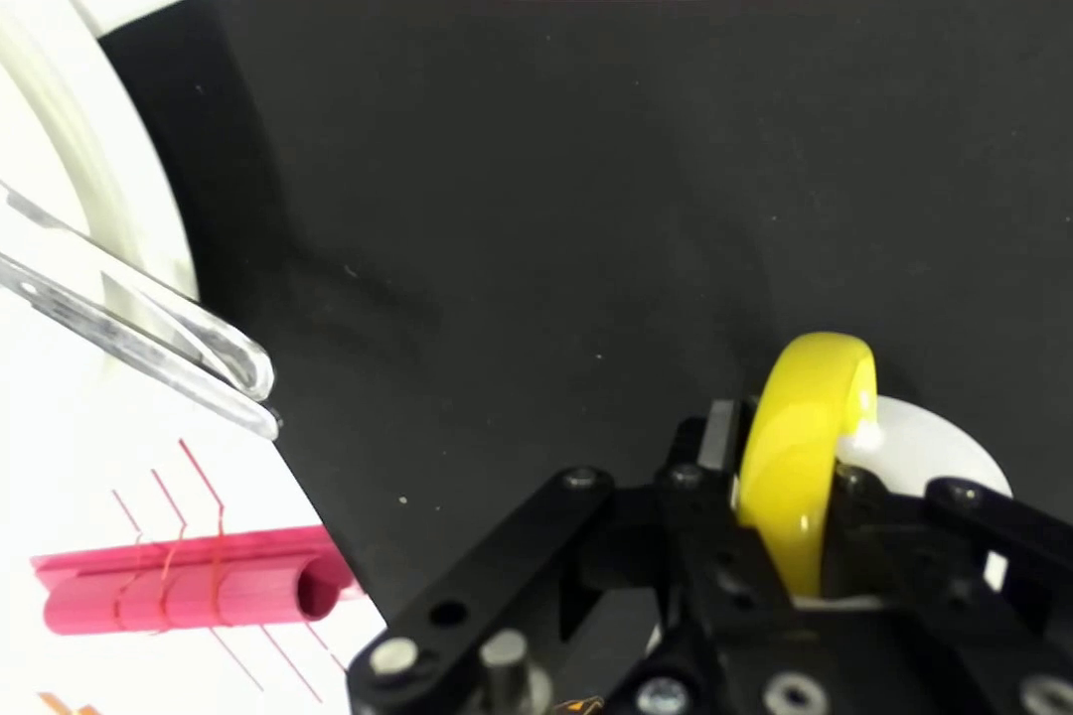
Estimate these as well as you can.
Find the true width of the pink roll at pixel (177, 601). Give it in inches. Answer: 1.6 inches
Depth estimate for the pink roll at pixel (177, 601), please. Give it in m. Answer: 0.292 metres or so.
